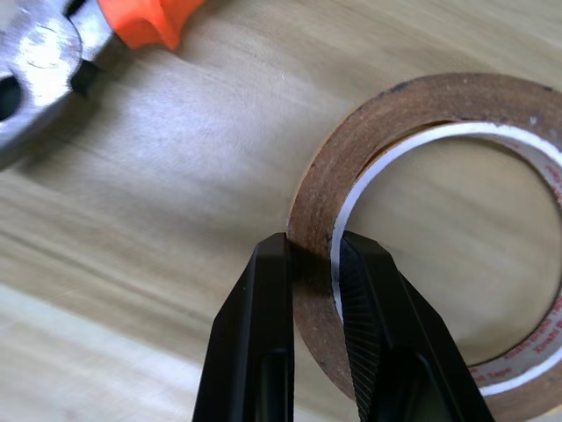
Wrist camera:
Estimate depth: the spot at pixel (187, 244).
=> 104 millimetres.
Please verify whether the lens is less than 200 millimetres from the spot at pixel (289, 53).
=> Yes.
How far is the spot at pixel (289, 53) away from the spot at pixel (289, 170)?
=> 34 millimetres.
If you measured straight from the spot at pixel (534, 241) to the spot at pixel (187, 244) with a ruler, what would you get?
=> 110 millimetres.
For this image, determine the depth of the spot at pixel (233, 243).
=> 104 millimetres.
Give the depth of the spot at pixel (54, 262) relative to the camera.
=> 105 millimetres.
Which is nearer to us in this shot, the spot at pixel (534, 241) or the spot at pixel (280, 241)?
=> The spot at pixel (280, 241).
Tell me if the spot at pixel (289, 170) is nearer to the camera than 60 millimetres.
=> No.
